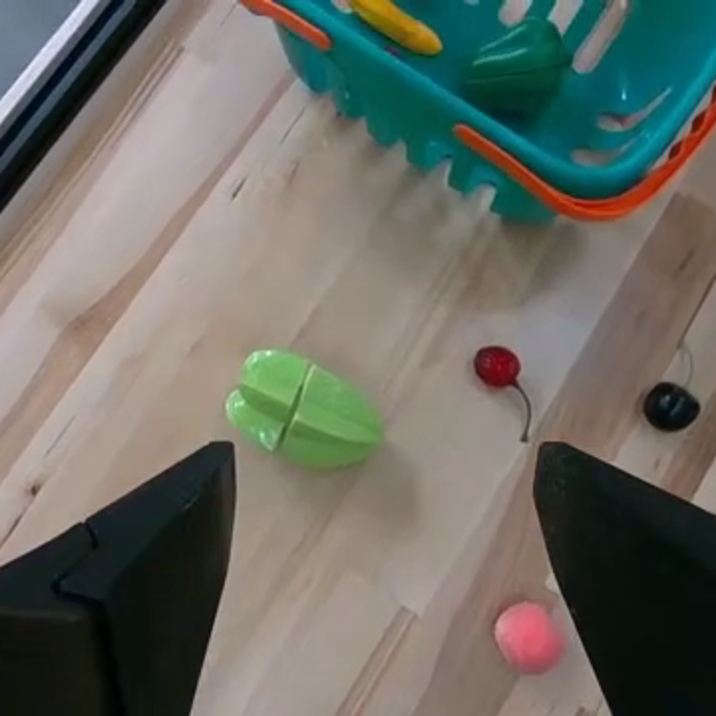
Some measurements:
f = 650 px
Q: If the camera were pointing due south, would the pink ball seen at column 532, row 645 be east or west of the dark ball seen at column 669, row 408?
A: east
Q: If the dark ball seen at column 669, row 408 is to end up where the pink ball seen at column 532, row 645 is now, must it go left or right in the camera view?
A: left
